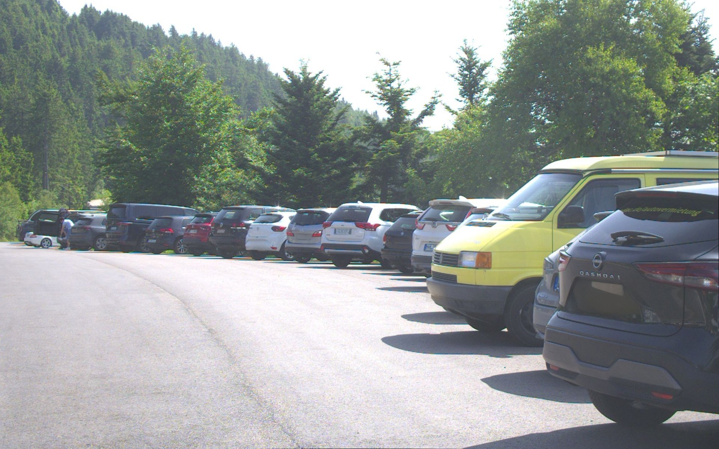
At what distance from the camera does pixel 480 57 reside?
51556 millimetres

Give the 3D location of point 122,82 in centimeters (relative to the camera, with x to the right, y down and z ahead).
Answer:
(-1265, -737, 6926)

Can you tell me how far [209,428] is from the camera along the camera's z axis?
8243mm

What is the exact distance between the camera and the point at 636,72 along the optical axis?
109ft

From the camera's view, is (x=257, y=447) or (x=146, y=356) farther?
(x=146, y=356)

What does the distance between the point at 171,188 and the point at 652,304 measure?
53173mm

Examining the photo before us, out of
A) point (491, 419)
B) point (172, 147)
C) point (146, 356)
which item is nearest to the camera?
point (491, 419)

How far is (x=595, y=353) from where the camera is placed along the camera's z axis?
7452mm

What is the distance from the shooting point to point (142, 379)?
10.5 metres

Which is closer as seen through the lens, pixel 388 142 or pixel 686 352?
pixel 686 352

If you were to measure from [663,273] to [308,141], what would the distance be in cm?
4764

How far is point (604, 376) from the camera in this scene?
23.8 ft

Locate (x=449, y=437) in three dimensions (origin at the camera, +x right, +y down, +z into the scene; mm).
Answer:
(581, 1350, 8025)

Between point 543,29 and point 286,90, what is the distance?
20003mm

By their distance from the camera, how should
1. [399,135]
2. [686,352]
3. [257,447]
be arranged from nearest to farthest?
[686,352]
[257,447]
[399,135]

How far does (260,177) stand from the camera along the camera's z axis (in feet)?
186

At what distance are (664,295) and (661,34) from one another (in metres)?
28.6

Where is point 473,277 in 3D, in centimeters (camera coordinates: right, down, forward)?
(118, 58, 1299)

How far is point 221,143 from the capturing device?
2341 inches

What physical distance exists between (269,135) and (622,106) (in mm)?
29439

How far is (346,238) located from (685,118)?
10.6 meters

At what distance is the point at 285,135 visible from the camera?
176 ft

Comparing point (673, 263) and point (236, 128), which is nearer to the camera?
point (673, 263)
